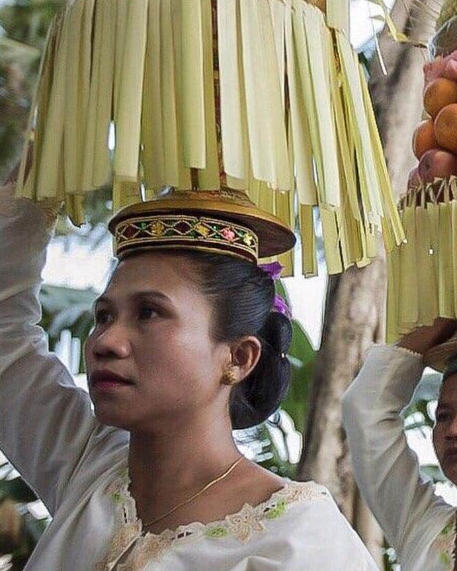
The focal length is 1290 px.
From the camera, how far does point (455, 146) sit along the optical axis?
6.82ft

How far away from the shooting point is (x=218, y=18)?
1.33 metres

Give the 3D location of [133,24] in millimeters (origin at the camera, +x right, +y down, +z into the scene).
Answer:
(-98, -271, 1339)

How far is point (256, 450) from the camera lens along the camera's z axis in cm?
332

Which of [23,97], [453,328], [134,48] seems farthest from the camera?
[23,97]

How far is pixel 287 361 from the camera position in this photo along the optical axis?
157cm

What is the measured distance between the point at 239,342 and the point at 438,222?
2.22 ft

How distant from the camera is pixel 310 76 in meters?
1.36

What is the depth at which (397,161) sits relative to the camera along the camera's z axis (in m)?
3.48

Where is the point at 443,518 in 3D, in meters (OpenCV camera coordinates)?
(0.36, 0.39, 2.16)

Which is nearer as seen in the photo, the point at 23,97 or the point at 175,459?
the point at 175,459

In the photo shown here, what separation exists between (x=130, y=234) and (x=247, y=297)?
0.49ft

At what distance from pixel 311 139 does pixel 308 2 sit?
0.57 feet

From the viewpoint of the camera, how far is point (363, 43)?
3.52 meters

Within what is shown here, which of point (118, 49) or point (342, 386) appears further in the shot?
point (342, 386)

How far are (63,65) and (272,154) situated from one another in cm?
25

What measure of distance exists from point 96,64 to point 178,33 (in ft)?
0.31

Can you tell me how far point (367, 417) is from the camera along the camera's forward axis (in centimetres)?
230

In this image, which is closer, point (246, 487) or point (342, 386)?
point (246, 487)

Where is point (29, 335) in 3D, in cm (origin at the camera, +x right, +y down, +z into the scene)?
(-24, 6, 159)

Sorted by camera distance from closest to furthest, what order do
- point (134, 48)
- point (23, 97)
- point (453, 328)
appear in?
1. point (134, 48)
2. point (453, 328)
3. point (23, 97)

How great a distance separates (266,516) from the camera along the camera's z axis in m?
1.36

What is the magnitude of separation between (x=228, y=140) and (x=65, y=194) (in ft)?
0.66
